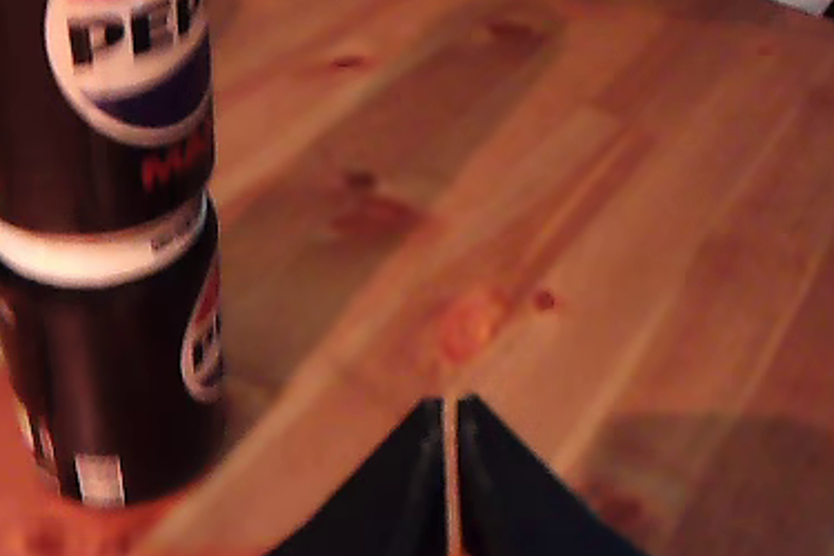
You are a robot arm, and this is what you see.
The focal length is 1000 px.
[INFO] the bottom can at pixel column 105, row 325 width across: 0.059 m
